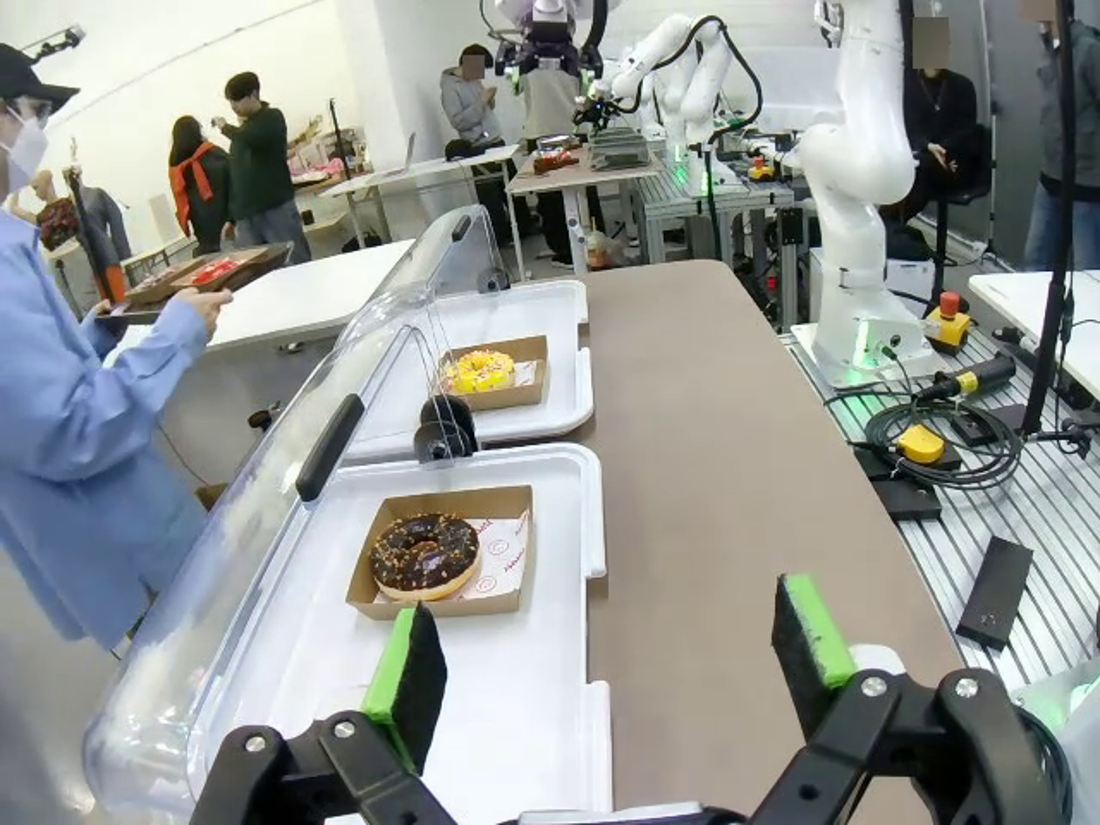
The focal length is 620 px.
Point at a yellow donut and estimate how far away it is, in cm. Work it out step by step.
Position in the image: (483, 370)
Opposite edges: (444, 377), (513, 365)
Size in pixels = sqrt((513 - 444)^2 + (377 - 365)^2) = 70 px
Actual size: about 8.7 cm
Depth = focal length * actual size / size in pixels = 620 * 8.7 / 70 = 77.1 cm
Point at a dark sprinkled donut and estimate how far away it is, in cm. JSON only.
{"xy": [421, 550], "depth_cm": 49.7}
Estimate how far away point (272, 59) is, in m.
3.456
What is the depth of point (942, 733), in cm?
7.8
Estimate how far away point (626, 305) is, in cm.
95.3
